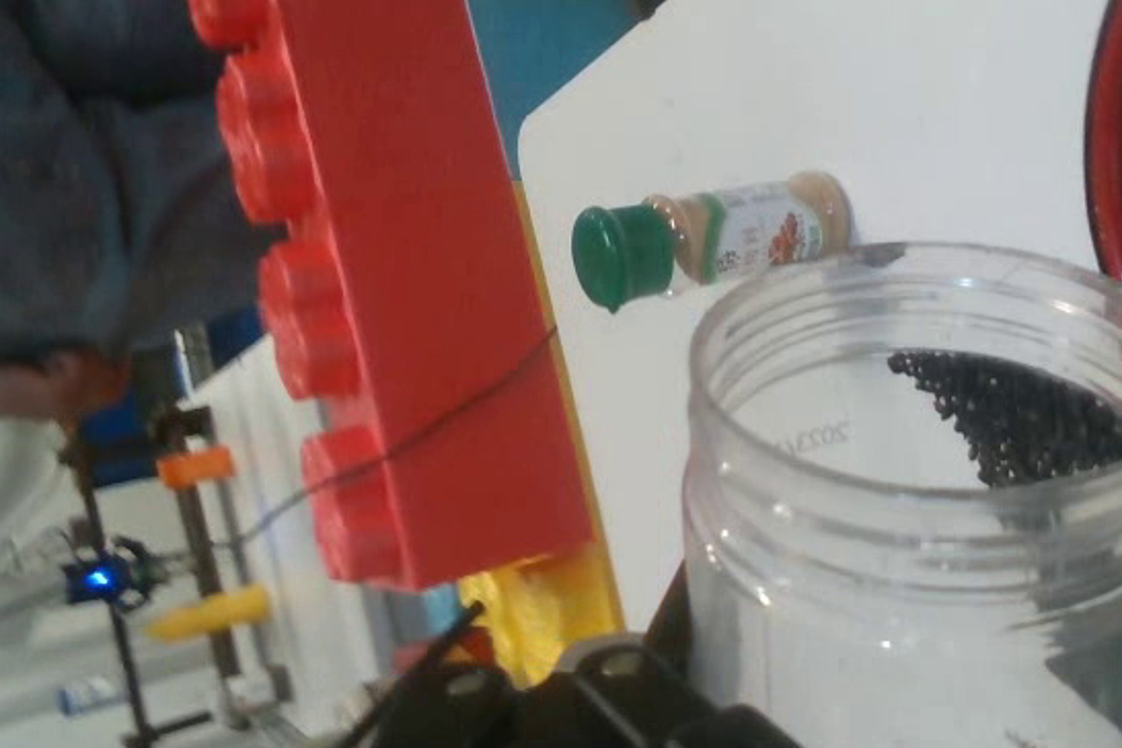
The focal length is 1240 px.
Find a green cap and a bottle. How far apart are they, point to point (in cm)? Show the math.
Green cap: at (623, 249), depth ≈ 42.2 cm
Bottle: at (720, 235), depth ≈ 43.9 cm
Offset in the image plane ≈ 3.4 cm
Depth offset = 43.9 - 42.2 = 1.7 cm
Distance = sqrt(offset in the image plane^2 + depth offset^2) = sqrt(3.4^2 + 1.7^2) = 3.8 cm
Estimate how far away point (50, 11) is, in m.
1.01
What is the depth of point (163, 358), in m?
3.56
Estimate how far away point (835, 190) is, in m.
0.47
